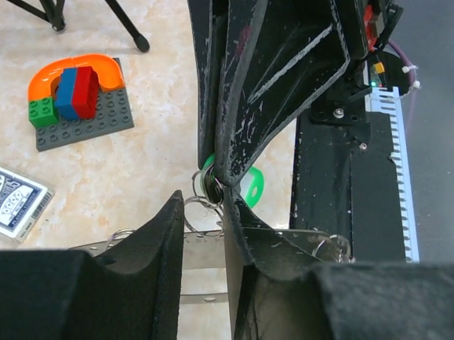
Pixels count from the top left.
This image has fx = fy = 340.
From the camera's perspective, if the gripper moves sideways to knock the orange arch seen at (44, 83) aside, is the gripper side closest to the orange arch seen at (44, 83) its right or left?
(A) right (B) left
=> B
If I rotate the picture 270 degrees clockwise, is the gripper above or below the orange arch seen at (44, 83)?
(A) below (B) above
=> B
